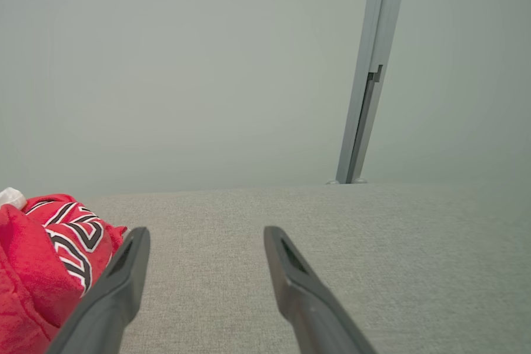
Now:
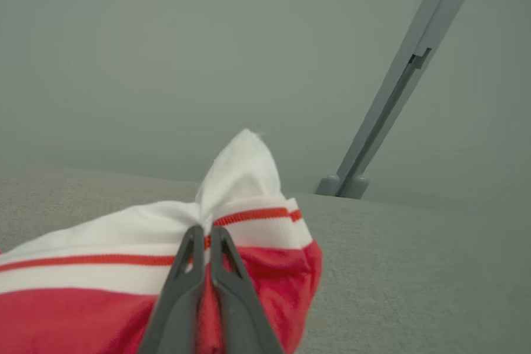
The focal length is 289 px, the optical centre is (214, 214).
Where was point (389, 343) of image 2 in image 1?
[363, 248]
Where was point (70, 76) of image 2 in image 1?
[126, 139]
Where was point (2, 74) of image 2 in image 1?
[80, 147]
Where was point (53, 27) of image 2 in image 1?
[113, 108]
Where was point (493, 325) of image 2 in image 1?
[458, 234]
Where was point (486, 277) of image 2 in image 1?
[458, 210]
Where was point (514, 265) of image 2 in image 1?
[491, 201]
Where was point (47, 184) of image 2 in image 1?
[122, 199]
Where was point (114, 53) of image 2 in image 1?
[155, 117]
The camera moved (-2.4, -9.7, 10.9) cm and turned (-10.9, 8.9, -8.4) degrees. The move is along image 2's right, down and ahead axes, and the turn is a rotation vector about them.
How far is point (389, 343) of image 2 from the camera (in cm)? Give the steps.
In image 1: (363, 248)
Lens distortion: small
Corrected for the turn = (363, 248) rotated by (10.9, -8.9, 8.4) degrees = (307, 209)
Parallax in y = 209 - 343 = -134 px
Pixels from centre = 209 - 214 = -5 px
Depth = (focal length · move down - pixels from centre · move ahead) / parallax = (289 · (-9.7) - (-5) · 10.9) / (-134) = (-2803.3 - (-54.5)) / (-134) = -2748.8 / (-134) = 20.5 cm
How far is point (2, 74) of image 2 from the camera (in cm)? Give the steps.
In image 1: (80, 147)
Lens distortion: too large to triangulate
Depth ≈ 47.1 cm
